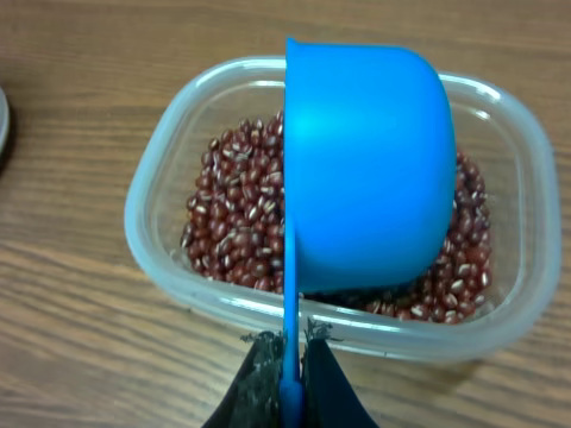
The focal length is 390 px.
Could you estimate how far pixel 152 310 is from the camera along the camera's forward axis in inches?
8.19

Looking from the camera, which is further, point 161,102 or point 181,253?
point 161,102

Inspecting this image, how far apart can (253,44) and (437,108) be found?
0.703 ft

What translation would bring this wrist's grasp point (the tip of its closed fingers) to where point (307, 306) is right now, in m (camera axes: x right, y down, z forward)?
(0.004, -0.004, 0.034)

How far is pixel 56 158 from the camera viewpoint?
0.858 feet

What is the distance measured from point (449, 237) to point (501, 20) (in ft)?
0.677

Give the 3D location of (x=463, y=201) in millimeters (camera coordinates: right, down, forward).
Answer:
(78, -5, 166)

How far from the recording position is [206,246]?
0.171m

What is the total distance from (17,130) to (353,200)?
0.902 feet

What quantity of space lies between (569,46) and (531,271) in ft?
0.710

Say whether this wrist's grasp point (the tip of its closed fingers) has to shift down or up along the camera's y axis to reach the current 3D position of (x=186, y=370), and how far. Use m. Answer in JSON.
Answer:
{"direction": "down", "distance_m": 0.043}

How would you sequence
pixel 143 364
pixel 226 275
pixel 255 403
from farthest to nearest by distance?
pixel 143 364, pixel 226 275, pixel 255 403

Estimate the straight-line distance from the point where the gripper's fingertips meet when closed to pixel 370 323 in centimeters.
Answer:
3.4

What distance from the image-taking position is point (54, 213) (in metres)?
0.243

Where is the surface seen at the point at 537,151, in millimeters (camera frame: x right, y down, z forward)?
(94, -23, 139)

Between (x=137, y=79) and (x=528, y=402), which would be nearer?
(x=528, y=402)

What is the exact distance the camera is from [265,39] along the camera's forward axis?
0.951 ft

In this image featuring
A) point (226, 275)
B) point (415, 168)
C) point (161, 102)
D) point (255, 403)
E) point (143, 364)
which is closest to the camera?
point (255, 403)

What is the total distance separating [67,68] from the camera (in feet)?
0.988

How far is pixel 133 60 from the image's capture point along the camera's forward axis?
29.6 centimetres

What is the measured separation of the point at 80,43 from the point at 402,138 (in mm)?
308

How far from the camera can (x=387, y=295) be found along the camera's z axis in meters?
0.151

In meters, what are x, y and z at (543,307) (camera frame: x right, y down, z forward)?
(0.081, 0.029, 0.118)

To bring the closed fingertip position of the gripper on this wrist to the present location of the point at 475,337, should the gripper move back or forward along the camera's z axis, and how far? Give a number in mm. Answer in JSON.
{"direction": "forward", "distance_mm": 21}

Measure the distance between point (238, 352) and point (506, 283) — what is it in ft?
0.413

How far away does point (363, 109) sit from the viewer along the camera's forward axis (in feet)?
0.348

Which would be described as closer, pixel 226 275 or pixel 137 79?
pixel 226 275
